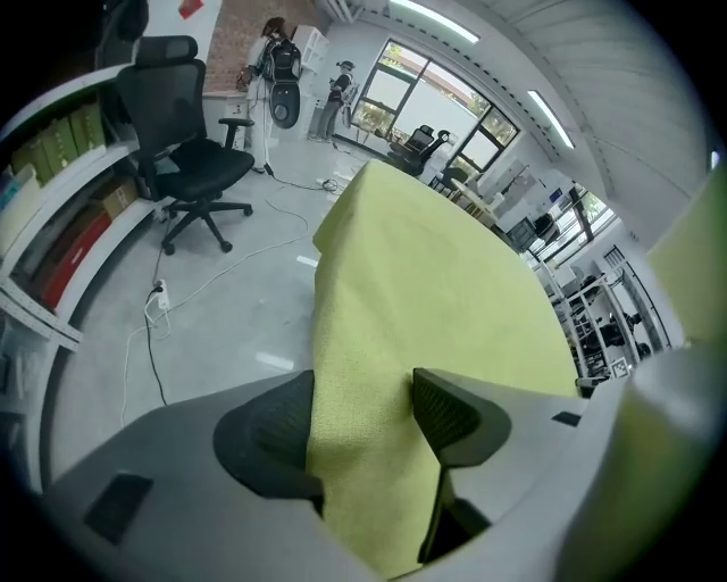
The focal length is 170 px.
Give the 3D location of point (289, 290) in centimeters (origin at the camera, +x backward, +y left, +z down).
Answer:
(-137.0, 65.9, -0.1)

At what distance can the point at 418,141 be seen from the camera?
401.2 centimetres

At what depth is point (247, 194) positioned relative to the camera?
1.675 meters

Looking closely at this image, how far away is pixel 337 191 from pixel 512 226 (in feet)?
22.497

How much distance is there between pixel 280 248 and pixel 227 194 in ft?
3.504

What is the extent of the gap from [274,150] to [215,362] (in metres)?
3.527

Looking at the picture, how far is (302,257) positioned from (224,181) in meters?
0.907

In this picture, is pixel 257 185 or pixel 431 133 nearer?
pixel 257 185

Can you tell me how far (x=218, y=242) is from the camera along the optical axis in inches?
49.57

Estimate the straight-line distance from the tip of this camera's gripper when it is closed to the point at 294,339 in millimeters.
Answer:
1266

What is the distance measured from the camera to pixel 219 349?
3.054 ft

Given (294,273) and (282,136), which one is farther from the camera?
(282,136)

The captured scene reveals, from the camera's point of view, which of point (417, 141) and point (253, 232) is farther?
point (417, 141)

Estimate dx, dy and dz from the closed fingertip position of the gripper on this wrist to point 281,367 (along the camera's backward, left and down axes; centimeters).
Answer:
(-96.5, 61.3, 48.1)

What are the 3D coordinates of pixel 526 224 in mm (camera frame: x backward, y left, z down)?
(-5220, -6195, -2599)

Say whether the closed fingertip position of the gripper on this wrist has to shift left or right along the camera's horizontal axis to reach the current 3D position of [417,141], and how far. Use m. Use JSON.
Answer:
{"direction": "right", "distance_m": 1.396}

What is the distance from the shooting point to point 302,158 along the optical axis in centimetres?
266.9

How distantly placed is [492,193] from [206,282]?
725.7 centimetres

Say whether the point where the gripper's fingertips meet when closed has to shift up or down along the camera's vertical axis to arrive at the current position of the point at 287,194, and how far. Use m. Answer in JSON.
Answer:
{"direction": "up", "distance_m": 1.281}

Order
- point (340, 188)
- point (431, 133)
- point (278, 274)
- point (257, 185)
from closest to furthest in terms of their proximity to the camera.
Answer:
point (278, 274) → point (257, 185) → point (340, 188) → point (431, 133)

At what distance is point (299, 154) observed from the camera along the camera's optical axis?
2.724 m

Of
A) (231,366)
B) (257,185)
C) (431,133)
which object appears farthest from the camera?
(431,133)

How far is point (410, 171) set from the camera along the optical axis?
3.139 meters

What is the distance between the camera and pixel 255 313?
3.810 feet

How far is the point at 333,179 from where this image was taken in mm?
2626

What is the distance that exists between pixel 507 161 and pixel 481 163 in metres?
0.984

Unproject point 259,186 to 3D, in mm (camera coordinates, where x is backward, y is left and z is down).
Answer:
(-1824, 1393, -1325)
